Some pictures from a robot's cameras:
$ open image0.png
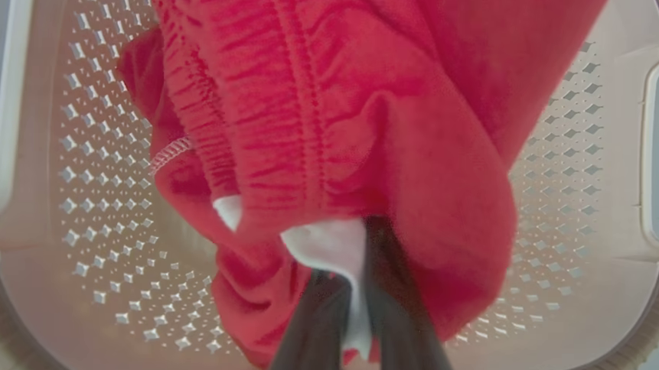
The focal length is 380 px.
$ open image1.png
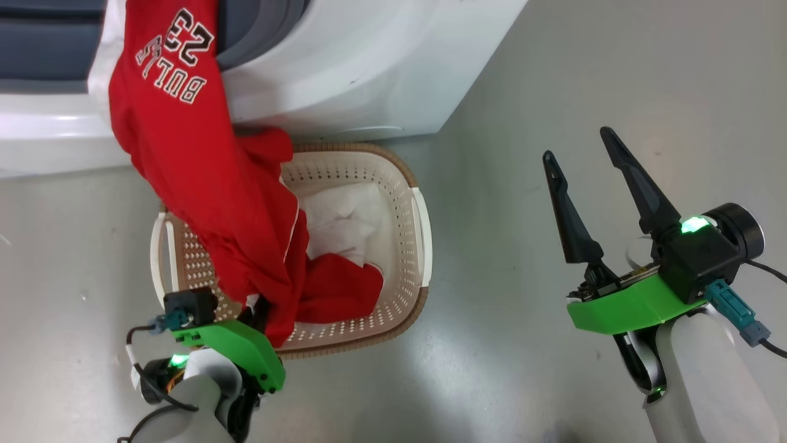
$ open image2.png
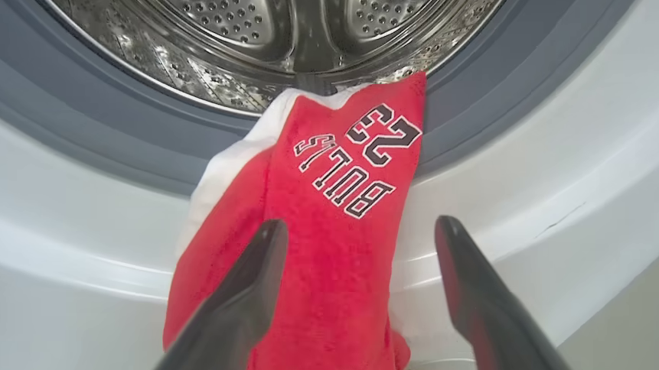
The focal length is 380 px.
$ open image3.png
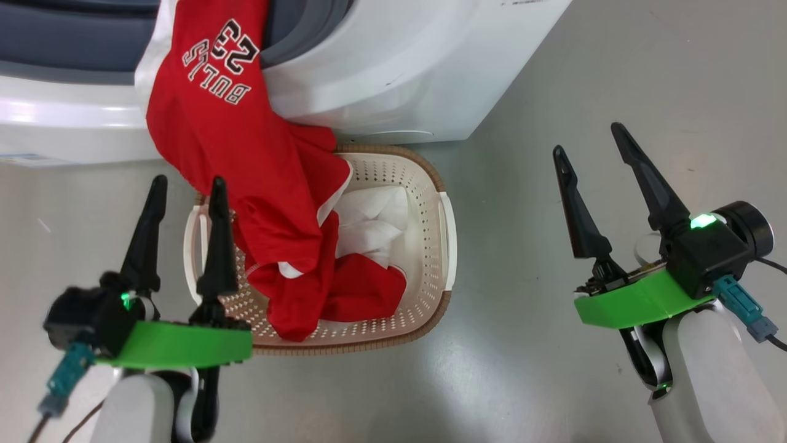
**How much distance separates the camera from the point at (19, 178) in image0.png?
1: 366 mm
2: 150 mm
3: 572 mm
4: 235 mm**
2

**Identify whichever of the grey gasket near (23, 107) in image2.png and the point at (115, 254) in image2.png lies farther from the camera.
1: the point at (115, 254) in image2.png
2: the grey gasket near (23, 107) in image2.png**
1

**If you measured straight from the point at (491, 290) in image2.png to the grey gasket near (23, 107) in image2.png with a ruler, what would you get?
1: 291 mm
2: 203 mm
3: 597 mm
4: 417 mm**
2

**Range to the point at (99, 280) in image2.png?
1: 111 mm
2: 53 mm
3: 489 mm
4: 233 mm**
4

